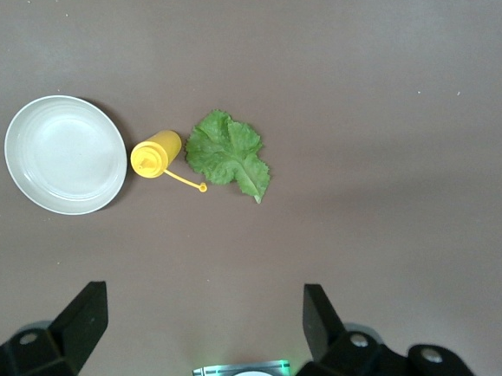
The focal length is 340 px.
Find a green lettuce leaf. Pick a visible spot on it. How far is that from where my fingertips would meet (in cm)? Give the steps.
Where the fingertips would meet: at (208, 291), depth ≈ 16.4 cm
Green lettuce leaf: at (223, 145), depth ≈ 54.6 cm
Forward = object depth - fingertip depth = 54.6 - 16.4 = 38.2 cm
Right of the fingertips ≈ 0.0 cm
Down from the fingertips ≈ -9.8 cm
Total distance = sqrt(forward^2 + right^2 + down^2) = sqrt(38.2^2 + 0.0^2 + (-9.8)^2) = 39.4 cm
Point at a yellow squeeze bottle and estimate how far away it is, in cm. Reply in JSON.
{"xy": [153, 154], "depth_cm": 41.1}
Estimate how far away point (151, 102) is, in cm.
54.1
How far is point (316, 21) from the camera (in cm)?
51.0
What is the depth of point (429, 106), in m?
0.542
